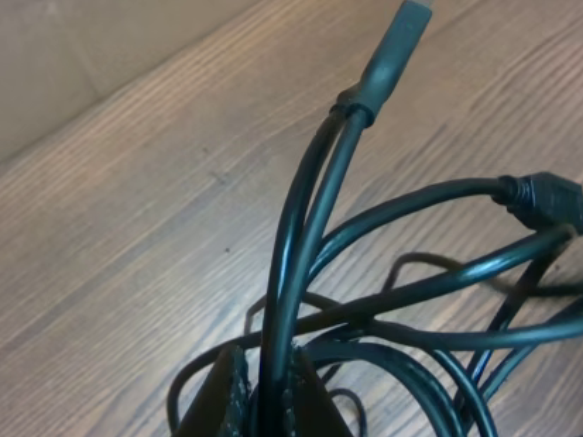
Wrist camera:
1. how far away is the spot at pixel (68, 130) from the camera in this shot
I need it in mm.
450 mm
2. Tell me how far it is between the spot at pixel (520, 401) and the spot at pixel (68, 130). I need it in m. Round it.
0.46 m
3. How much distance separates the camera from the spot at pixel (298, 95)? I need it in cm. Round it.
46 cm
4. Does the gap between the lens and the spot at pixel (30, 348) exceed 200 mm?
yes
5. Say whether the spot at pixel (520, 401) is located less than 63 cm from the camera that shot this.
yes
